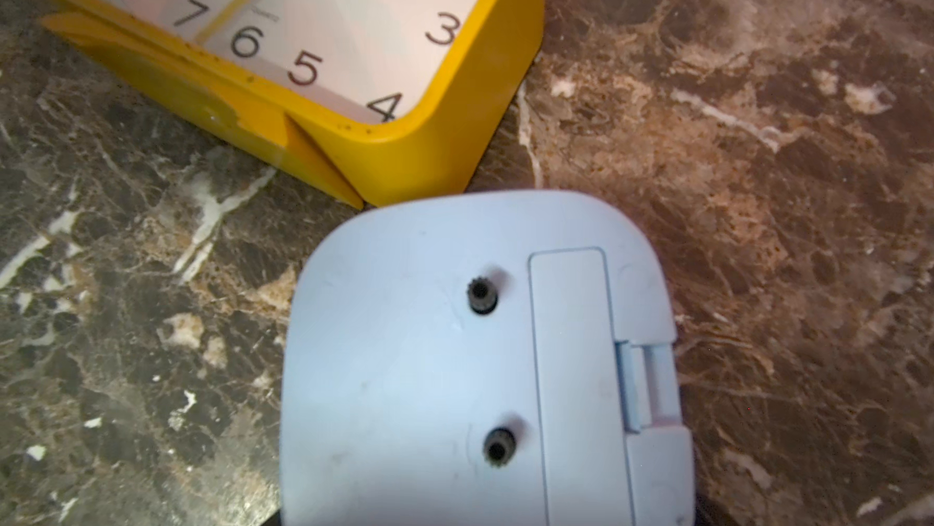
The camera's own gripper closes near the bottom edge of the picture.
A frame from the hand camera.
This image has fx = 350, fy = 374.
What translation of the gripper, in its own frame, lands the fingertips on the yellow alarm clock at pixel x=355, y=83? (Unit: centimetres) Tell me briefly. -> Looks like 4.3 cm left, 9.7 cm up and 6.0 cm forward.
